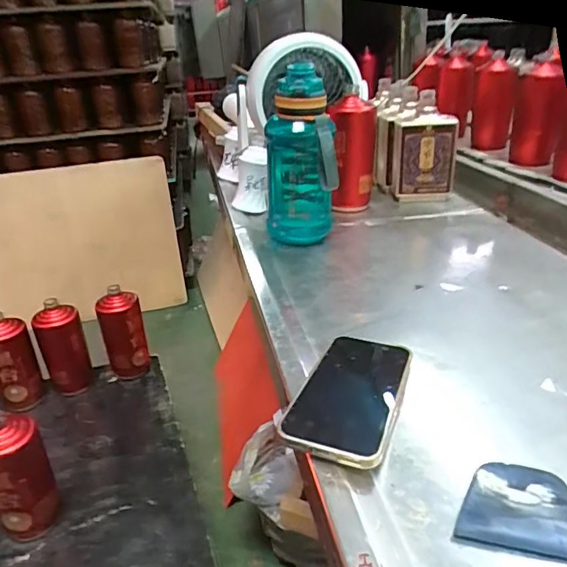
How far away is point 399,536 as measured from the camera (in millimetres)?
298

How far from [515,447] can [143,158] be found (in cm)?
155.3

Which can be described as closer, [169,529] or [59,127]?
[169,529]

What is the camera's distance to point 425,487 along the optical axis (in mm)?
329

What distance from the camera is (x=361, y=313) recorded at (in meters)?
0.54

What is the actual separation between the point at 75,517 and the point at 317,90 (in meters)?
0.69

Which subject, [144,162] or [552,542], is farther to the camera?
[144,162]

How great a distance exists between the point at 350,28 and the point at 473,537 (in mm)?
1743

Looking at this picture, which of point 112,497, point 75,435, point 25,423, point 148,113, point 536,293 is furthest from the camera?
point 148,113

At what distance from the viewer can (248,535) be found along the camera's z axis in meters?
1.02

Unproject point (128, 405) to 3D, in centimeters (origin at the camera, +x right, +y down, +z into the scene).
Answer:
(-28.9, 22.8, 92.9)

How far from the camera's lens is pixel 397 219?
0.81m

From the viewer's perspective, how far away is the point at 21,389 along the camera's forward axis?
0.89 meters

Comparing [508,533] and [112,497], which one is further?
[112,497]

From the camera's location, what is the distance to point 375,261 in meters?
0.69

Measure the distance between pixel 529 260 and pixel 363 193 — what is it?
0.28 metres

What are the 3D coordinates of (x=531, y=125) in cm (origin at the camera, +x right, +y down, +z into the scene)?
(47.4, -30.2, 95.2)

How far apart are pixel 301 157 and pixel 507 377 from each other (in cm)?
39.5

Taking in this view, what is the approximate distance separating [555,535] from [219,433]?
1140mm

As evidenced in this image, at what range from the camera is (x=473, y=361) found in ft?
1.49

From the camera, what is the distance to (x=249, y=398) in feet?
4.27

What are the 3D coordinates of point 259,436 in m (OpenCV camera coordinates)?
(-0.048, 0.299, 0.975)

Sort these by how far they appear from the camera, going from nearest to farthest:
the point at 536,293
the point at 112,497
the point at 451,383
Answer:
the point at 451,383 → the point at 536,293 → the point at 112,497
